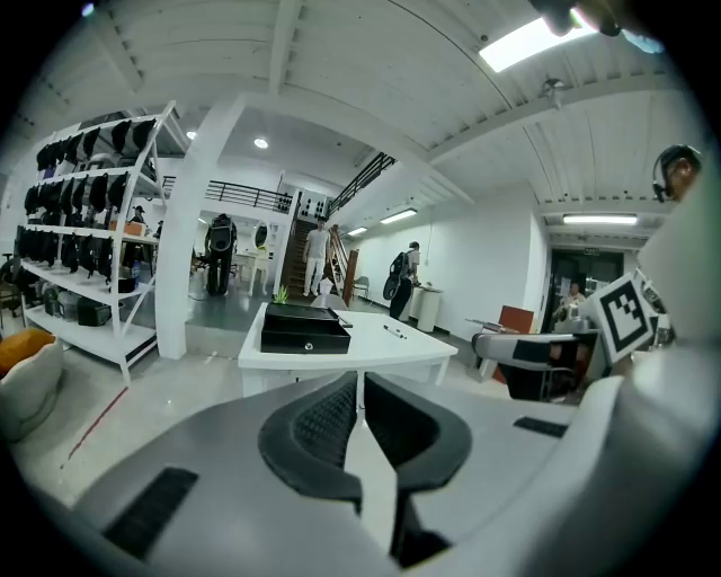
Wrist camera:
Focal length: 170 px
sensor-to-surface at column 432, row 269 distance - 337cm
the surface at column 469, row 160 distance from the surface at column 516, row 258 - 158cm
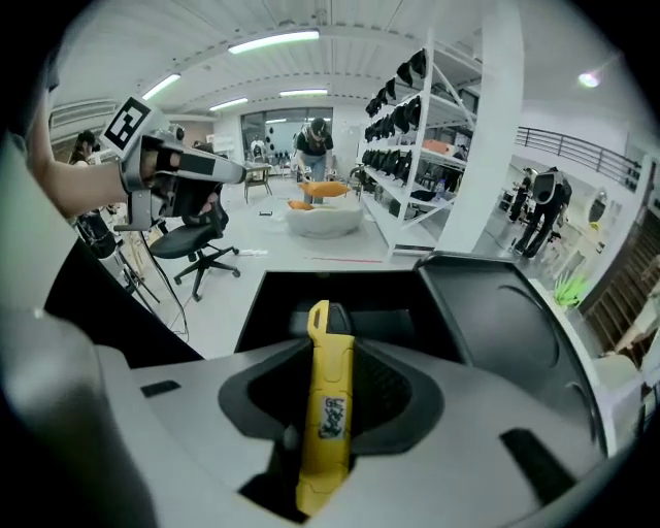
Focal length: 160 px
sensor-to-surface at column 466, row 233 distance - 110cm
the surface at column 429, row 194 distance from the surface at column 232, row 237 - 232cm
